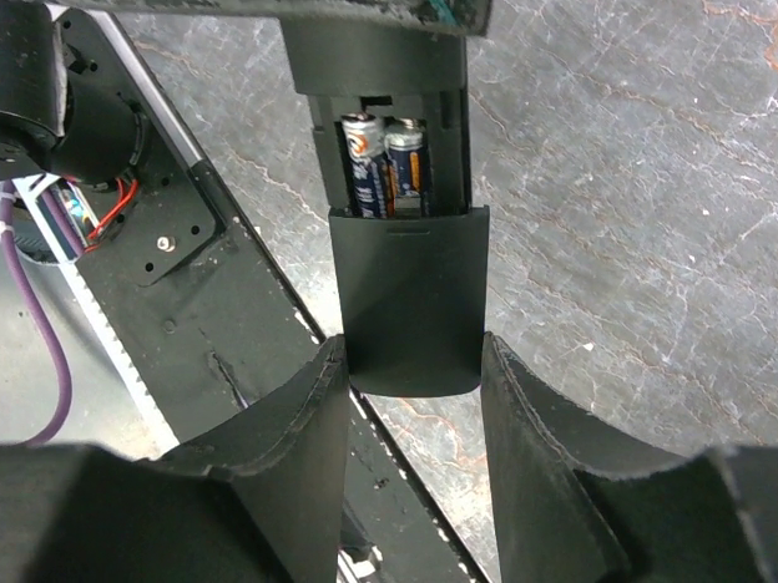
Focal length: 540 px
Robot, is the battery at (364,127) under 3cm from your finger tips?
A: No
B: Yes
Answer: A
